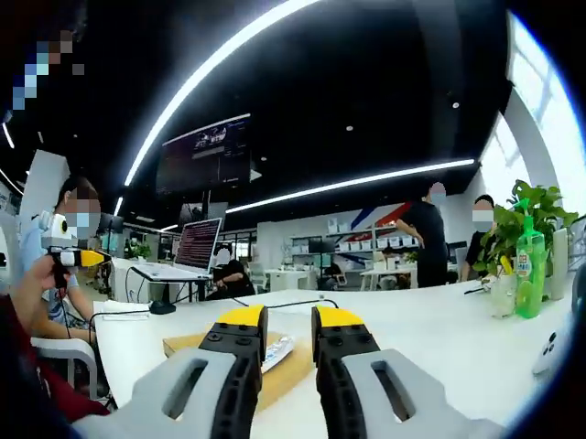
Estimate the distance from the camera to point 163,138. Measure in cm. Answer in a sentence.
Point 163,138 sits about 251 cm away.

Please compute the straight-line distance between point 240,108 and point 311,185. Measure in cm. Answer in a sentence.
It's about 260 cm.

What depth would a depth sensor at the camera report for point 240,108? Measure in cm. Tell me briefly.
Close to 226 cm.

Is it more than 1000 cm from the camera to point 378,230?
No.

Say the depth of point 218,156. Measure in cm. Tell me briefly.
80 cm from the camera.

